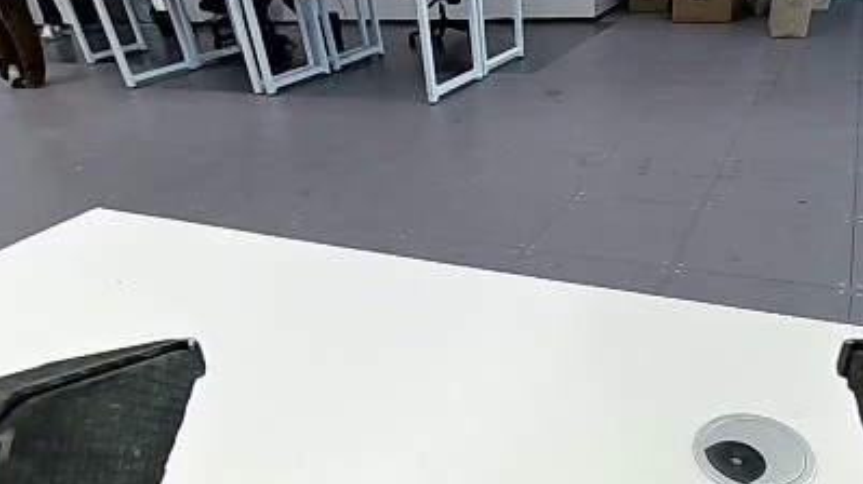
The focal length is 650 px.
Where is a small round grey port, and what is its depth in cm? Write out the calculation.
Pixel: (758, 456)
Endpoints: (695, 456), (812, 456)
Size in the image = 812 − 695 = 117 px
Physical size ≈ 5.6 cm
Depth = focal length × physical size ÷ size in the image = 650 × 5.6 ÷ 117 = 31.1 cm
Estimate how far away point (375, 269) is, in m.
0.533
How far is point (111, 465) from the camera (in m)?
0.080
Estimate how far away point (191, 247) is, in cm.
61.3
